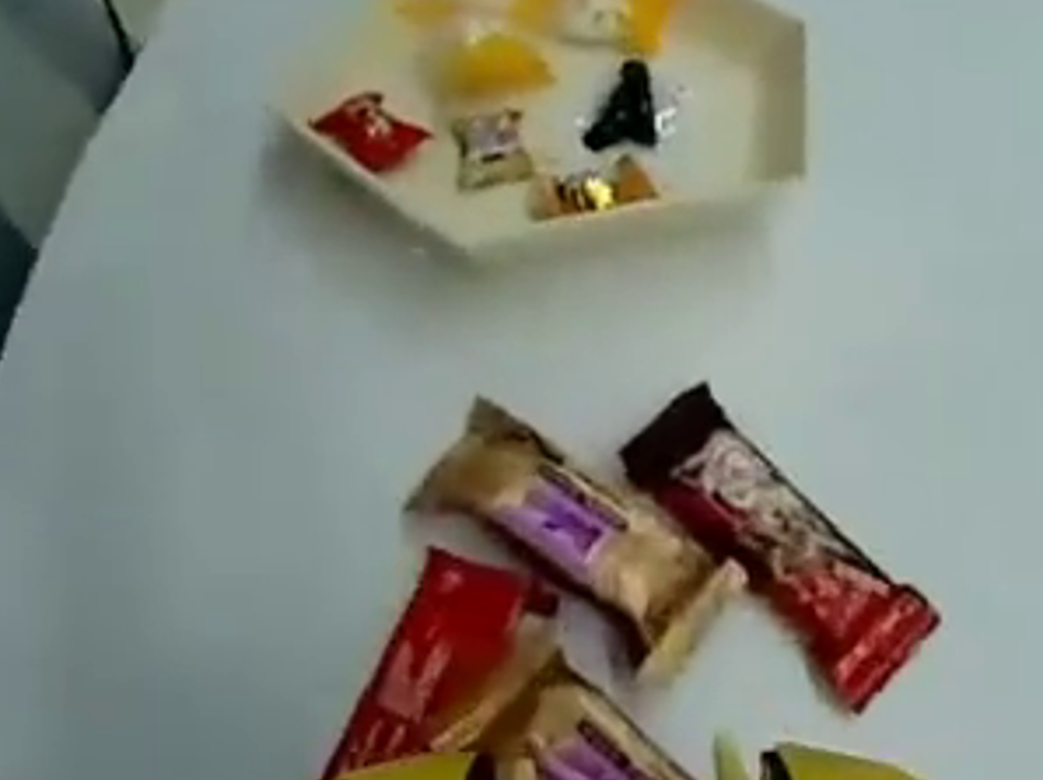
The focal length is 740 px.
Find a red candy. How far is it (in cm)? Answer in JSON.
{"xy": [862, 624], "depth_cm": 18.4}
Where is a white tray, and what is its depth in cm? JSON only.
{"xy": [729, 64], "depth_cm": 30.0}
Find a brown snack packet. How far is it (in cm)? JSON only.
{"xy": [603, 540], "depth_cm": 18.0}
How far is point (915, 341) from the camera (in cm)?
24.5
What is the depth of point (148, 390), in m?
0.207
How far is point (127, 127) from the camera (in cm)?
27.1
